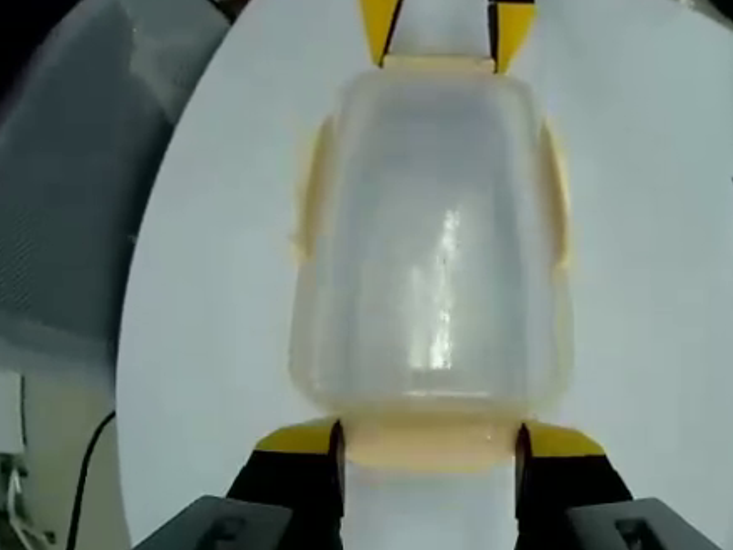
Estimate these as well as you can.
| the point at (241, 139) distance to camera | 277 millimeters |
| camera-to-point at (439, 29) distance | 299 millimeters |
| the point at (601, 156) observed depth | 234 millimeters |
| the point at (713, 405) / the point at (633, 477) distance | 96 millimeters |
| the point at (633, 477) depth value | 160 millimeters |
| less depth (the point at (143, 112) vs the point at (504, 519)) | the point at (504, 519) |
